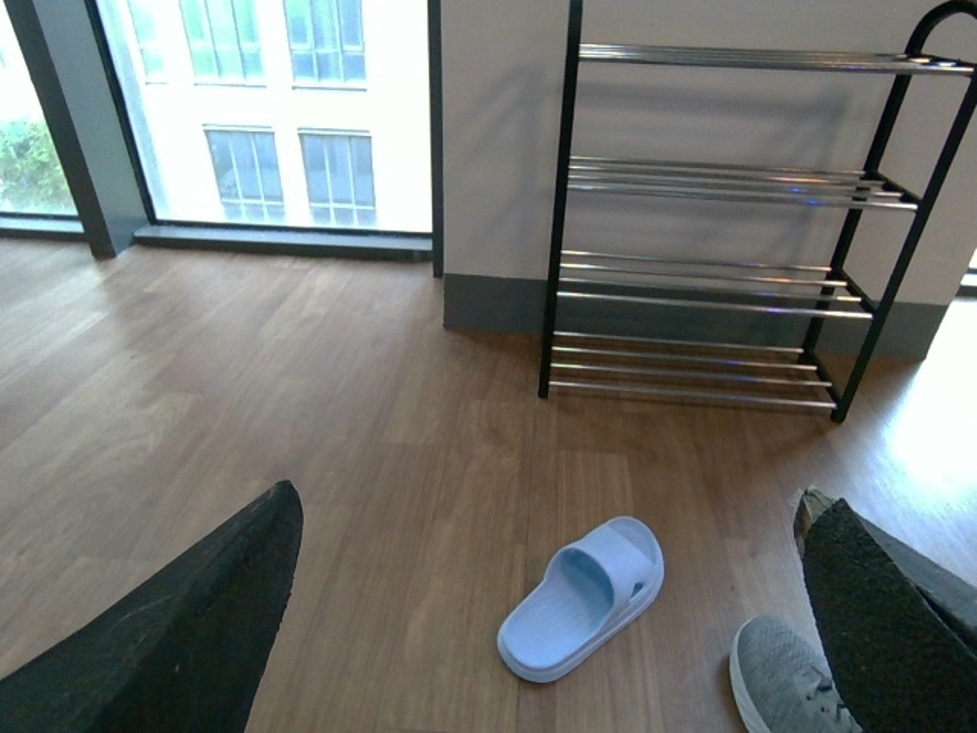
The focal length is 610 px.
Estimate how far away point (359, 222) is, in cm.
170.2
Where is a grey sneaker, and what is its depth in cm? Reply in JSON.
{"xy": [779, 681], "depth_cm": 56.0}
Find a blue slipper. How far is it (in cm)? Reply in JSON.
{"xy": [583, 594], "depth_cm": 64.9}
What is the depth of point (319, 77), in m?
1.51
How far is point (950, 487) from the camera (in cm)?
82.2
